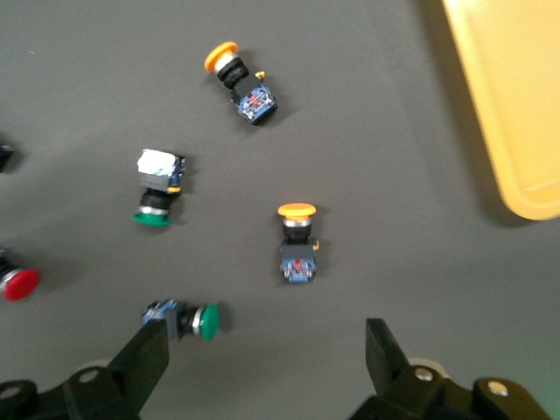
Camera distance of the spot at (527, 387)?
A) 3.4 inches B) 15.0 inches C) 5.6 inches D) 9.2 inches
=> B)
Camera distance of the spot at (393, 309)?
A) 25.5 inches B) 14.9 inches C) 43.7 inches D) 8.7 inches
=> B)
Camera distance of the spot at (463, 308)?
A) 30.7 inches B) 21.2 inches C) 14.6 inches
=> C)
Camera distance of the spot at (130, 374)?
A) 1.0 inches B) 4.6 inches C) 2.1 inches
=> B)
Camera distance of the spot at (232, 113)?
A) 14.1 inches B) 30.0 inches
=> A)
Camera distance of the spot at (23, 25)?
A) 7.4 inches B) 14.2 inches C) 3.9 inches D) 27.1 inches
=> B)
